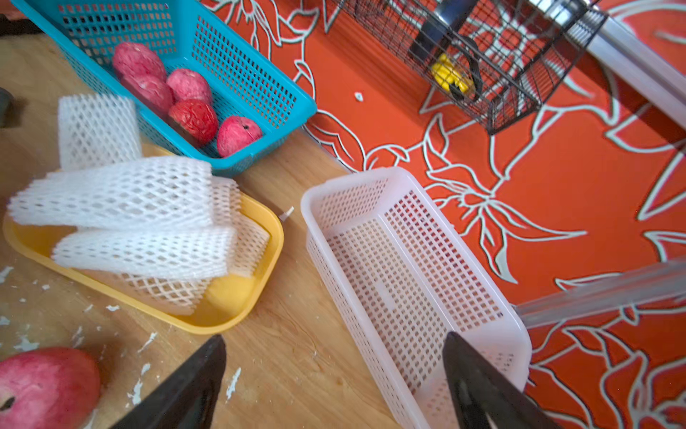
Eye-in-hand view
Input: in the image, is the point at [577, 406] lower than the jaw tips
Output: yes
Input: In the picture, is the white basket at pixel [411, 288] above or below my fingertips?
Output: above
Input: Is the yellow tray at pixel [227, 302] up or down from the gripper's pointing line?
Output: down
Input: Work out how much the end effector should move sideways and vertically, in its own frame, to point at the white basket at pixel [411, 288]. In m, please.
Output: 0.142 metres to the right; 0.246 metres down
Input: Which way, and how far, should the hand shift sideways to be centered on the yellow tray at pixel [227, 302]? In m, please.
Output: 0.144 metres to the left
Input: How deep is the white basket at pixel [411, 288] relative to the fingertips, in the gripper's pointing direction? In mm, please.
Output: 290 millimetres
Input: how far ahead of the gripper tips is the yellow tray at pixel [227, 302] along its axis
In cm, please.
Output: 16.6 centimetres
